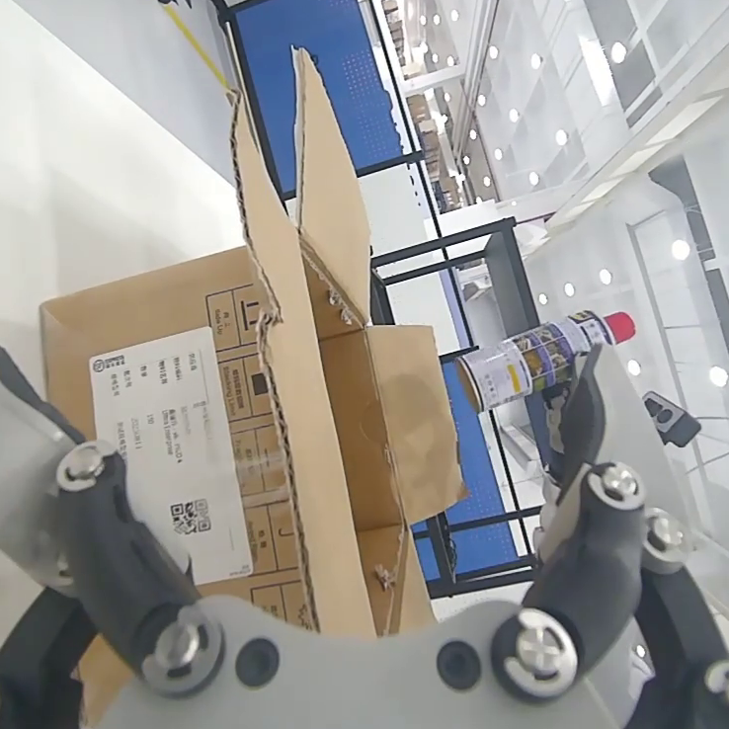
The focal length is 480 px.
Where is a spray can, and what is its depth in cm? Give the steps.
Position in the image: (531, 363)
Opposite edges: (463, 385), (635, 325)
Size in pixels = √((635 − 463)² + (385 − 325)²) = 182 px
Real size ≈ 20.5 cm
Distance from the camera = focal length × real size / size in pixels = 480 × 20.5 / 182 = 54.1 cm
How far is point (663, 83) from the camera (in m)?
4.304
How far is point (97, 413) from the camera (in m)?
0.242
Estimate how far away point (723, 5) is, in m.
3.595
